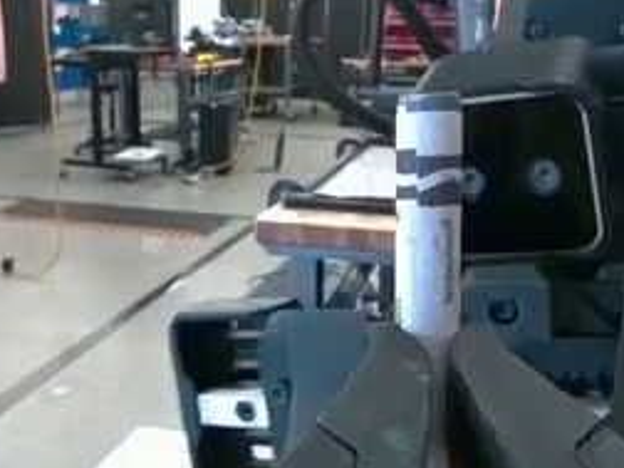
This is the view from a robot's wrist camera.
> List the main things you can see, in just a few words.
Crayon, gripper fingers, robotic equipment, carts, workbenches, cables, floor
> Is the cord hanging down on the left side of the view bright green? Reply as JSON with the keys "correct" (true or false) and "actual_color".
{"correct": false, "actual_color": "yellow-orange"}
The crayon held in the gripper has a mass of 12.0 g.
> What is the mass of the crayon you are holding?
The crayon's mass is 12.0 g.
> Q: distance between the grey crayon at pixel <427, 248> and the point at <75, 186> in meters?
About 5.72 meters
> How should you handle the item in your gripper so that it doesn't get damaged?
Hold it upright with a gentle, steady grip, since squeezing too hard could snap it.
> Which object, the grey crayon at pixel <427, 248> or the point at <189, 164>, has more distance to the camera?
The point at <189, 164>
